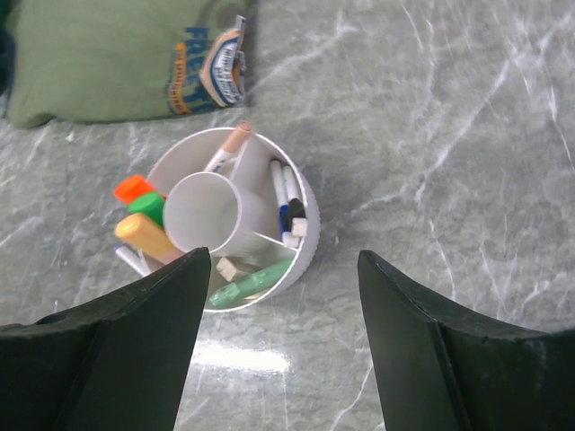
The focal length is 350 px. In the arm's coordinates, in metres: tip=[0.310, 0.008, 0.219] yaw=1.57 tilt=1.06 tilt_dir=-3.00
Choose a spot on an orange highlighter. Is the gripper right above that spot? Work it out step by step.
Orange highlighter: pixel (137, 229)
Where the gripper would land: (343, 267)
Error right in the picture ~ -0.130 m
Error up in the picture ~ 0.024 m
Picture right, in the arm's axes = (cos(yaw), sin(yaw)) = (cos(1.57), sin(1.57)) = (0.001, 1.000)
Picture up, in the arm's axes = (-sin(yaw), cos(yaw)) = (-1.000, 0.001)
Move = error right * picture right + error up * picture up = -0.130 * (0.001, 1.000) + 0.024 * (-1.000, 0.001) = (-0.024, -0.130) m
Target = tip + move = (0.310, 0.008) + (-0.024, -0.130) = (0.286, -0.122) m
Length of the move = sqrt((-0.024)**2 + (-0.130)**2) = 0.132 m
Lined up (within 0.02 m)? 0.132 >= 0.02, so no
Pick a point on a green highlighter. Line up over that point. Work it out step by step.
Green highlighter: pixel (148, 204)
Where the gripper would land: (343, 267)
Error right in the picture ~ -0.130 m
Error up in the picture ~ 0.044 m
Picture right, in the arm's axes = (cos(yaw), sin(yaw)) = (cos(1.57), sin(1.57)) = (0.001, 1.000)
Picture up, in the arm's axes = (-sin(yaw), cos(yaw)) = (-1.000, 0.001)
Move = error right * picture right + error up * picture up = -0.130 * (0.001, 1.000) + 0.044 * (-1.000, 0.001) = (-0.044, -0.130) m
Target = tip + move = (0.310, 0.008) + (-0.044, -0.130) = (0.266, -0.122) m
Length of the move = sqrt((-0.044)**2 + (-0.130)**2) = 0.137 m
Lined up already (within 0.02 m)? 0.137 >= 0.02, so no
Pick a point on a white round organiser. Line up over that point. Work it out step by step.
White round organiser: pixel (189, 156)
Where the gripper would land: (343, 267)
Error right in the picture ~ -0.126 m
Error up in the picture ~ 0.096 m
Picture right, in the arm's axes = (cos(yaw), sin(yaw)) = (cos(1.57), sin(1.57)) = (0.001, 1.000)
Picture up, in the arm's axes = (-sin(yaw), cos(yaw)) = (-1.000, 0.001)
Move = error right * picture right + error up * picture up = -0.126 * (0.001, 1.000) + 0.096 * (-1.000, 0.001) = (-0.096, -0.126) m
Target = tip + move = (0.310, 0.008) + (-0.096, -0.126) = (0.214, -0.118) m
Length of the move = sqrt((-0.096)**2 + (-0.126)**2) = 0.158 m
Lined up already (within 0.02 m)? 0.158 >= 0.02, so no
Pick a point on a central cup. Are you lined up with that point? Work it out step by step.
Central cup: pixel (212, 213)
Where the gripper would land: (343, 267)
Error right in the picture ~ -0.113 m
Error up in the picture ~ 0.048 m
Picture right, in the arm's axes = (cos(yaw), sin(yaw)) = (cos(1.57), sin(1.57)) = (0.001, 1.000)
Picture up, in the arm's axes = (-sin(yaw), cos(yaw)) = (-1.000, 0.001)
Move = error right * picture right + error up * picture up = -0.113 * (0.001, 1.000) + 0.048 * (-1.000, 0.001) = (-0.048, -0.113) m
Target = tip + move = (0.310, 0.008) + (-0.048, -0.113) = (0.262, -0.105) m
Length of the move = sqrt((-0.048)**2 + (-0.113)**2) = 0.123 m
Lined up (within 0.02 m)? 0.123 >= 0.02, so no
